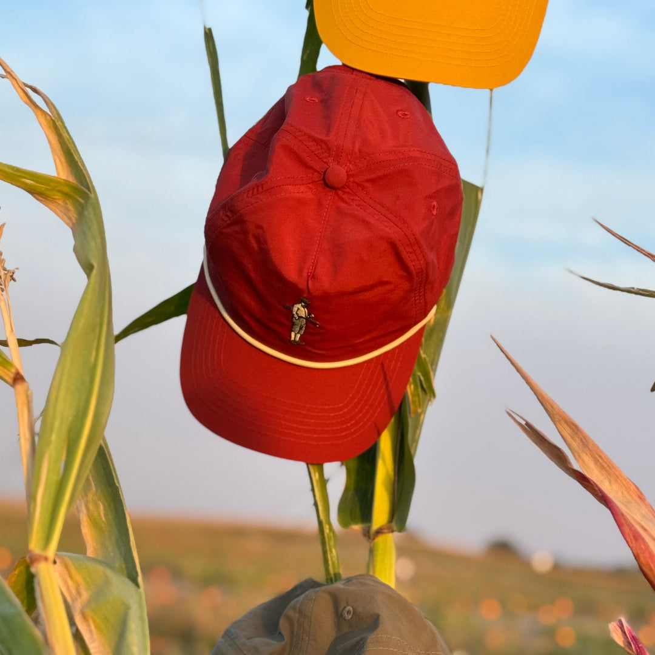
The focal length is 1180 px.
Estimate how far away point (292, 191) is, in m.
0.77
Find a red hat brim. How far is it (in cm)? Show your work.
Pixel: (286, 392)
Opposite edges: (180, 367), (392, 416)
Size in pixels = √((392 - 180)² + (416 - 367)²) = 218 px
True size ≈ 15.4 cm
Distance from the camera = focal length · true size / size in pixels = 1180 · 15.4 / 218 = 83.4 cm
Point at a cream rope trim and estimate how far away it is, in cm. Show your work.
Pixel: (296, 359)
Opposite edges: (218, 309), (393, 348)
Size in pixels = √((393 - 218)² + (348 - 309)²) = 179 px
True size ≈ 12.6 cm
Distance from the camera = focal length · true size / size in pixels = 1180 · 12.6 / 179 = 83.1 cm
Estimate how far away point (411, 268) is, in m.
0.76
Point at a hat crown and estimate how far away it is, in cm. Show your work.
Pixel: (339, 221)
Opposite edges: (289, 354), (381, 79)
Size in pixels = √((381 - 289)² + (354 - 79)²) = 290 px
True size ≈ 18.9 cm
Distance from the camera = focal length · true size / size in pixels = 1180 · 18.9 / 290 = 76.9 cm
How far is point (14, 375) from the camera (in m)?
0.58
